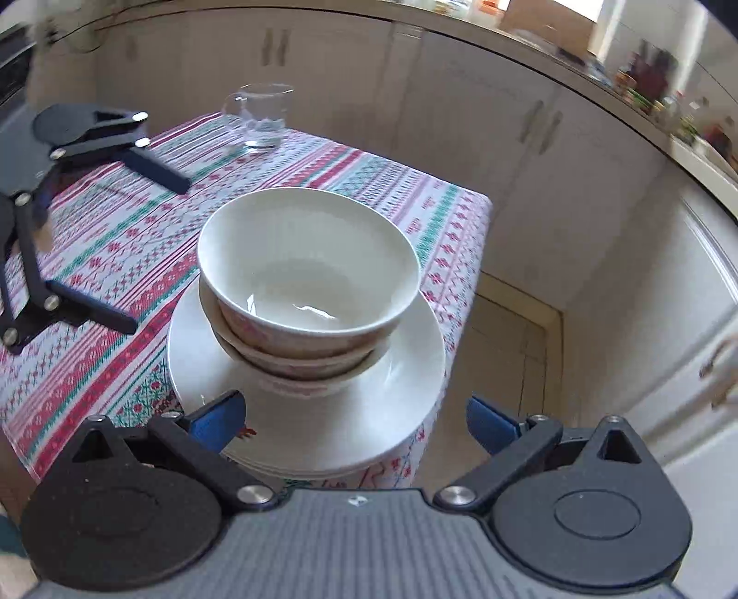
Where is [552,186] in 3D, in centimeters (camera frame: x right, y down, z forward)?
(55.4, -36.7, 81.0)

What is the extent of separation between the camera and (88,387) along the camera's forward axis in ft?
0.65

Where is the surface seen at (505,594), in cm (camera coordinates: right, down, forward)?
(2.1, 3.9, 3.2)

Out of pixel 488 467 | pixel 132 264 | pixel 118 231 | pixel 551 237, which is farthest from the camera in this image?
pixel 551 237

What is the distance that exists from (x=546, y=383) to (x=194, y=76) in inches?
65.99

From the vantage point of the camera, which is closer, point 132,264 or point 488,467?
point 488,467

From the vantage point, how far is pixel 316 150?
0.48 m

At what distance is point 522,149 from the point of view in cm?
78.2

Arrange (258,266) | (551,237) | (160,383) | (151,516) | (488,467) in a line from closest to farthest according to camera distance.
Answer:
1. (151,516)
2. (488,467)
3. (258,266)
4. (160,383)
5. (551,237)

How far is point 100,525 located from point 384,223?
0.619 feet

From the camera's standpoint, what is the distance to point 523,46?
0.56m

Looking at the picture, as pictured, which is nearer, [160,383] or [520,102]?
[160,383]

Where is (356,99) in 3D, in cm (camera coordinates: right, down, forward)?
(-0.1, -64.6, 87.5)

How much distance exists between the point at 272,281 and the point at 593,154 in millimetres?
937

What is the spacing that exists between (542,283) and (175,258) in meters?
1.08

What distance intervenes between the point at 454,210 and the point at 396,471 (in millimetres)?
350

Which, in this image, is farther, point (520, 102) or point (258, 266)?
point (520, 102)

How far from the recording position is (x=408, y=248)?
0.600 feet

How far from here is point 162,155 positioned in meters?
0.42

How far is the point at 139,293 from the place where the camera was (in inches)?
10.43

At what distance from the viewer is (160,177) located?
0.611ft

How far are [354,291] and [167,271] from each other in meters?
0.20

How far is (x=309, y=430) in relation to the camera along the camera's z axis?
0.644 ft
